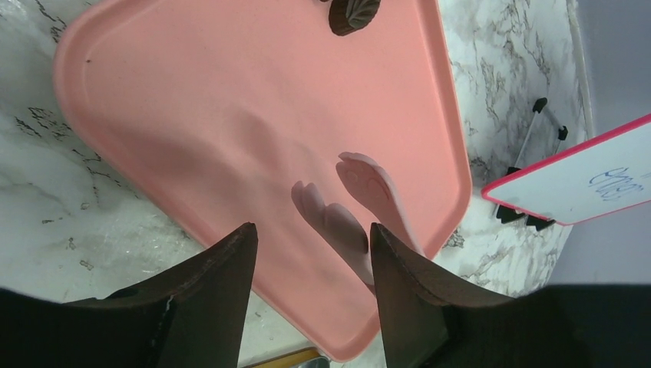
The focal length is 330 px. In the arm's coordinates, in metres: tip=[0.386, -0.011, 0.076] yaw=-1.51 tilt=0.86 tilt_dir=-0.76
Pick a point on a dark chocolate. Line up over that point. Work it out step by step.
Dark chocolate: pixel (348, 15)
Spot straight below the gripper: (248, 196)
Error right in the image ~ 0.060 m
Error up in the image ~ 0.098 m
Image right, in the arm's axes = (cos(yaw), sin(yaw)) = (cos(-1.51), sin(-1.51)) = (0.061, -0.998)
Image up, in the arm's axes = (-sin(yaw), cos(yaw)) = (0.998, 0.061)
Move = error right * image right + error up * image up = 0.060 * (0.061, -0.998) + 0.098 * (0.998, 0.061) = (0.101, -0.054) m
Goal = tip + move = (0.386, -0.011) + (0.101, -0.054) = (0.487, -0.065) m
Length of the move = sqrt(0.101**2 + (-0.054)**2) = 0.115 m
Lined up before the move (within 0.02 m)? 0.115 >= 0.02, so no
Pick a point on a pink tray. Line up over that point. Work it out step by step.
Pink tray: pixel (218, 95)
Spot straight below the gripper: (248, 196)
Error right in the image ~ -0.013 m
Error up in the image ~ 0.057 m
Image right, in the arm's axes = (cos(yaw), sin(yaw)) = (cos(-1.51), sin(-1.51)) = (0.061, -0.998)
Image up, in the arm's axes = (-sin(yaw), cos(yaw)) = (0.998, 0.061)
Move = error right * image right + error up * image up = -0.013 * (0.061, -0.998) + 0.057 * (0.998, 0.061) = (0.056, 0.016) m
Goal = tip + move = (0.386, -0.011) + (0.056, 0.016) = (0.442, 0.005) m
Length of the move = sqrt(0.056**2 + 0.016**2) = 0.058 m
Lined up before the move (within 0.02 m)? 0.058 >= 0.02, so no
